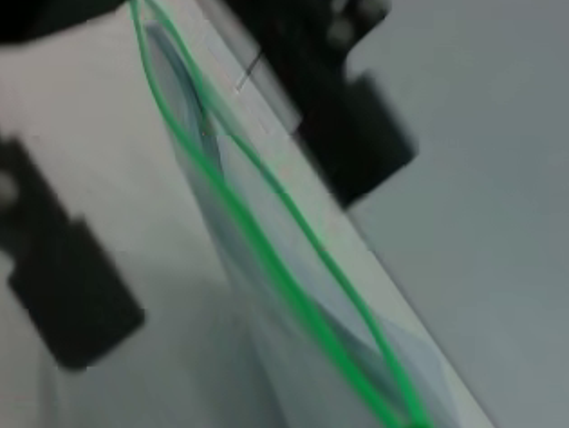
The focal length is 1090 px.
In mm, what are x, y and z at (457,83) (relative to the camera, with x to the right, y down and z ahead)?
(79, -60, 498)

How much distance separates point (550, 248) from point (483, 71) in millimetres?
87

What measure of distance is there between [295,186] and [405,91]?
73mm

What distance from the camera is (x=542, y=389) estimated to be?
1.512ft

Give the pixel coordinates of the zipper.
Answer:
(284,269)

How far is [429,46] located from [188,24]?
171mm

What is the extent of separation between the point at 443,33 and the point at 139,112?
144mm

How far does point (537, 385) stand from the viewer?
46.3 centimetres

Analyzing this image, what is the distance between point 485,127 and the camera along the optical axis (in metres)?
0.485

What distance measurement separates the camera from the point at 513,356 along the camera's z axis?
1.549 feet

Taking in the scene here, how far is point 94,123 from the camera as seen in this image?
0.470 m

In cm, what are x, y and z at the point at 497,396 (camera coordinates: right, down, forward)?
(9.4, 8.1, 47.8)

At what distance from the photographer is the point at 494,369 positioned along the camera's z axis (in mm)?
481

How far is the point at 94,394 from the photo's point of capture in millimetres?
350

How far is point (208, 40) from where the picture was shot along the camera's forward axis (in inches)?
24.60
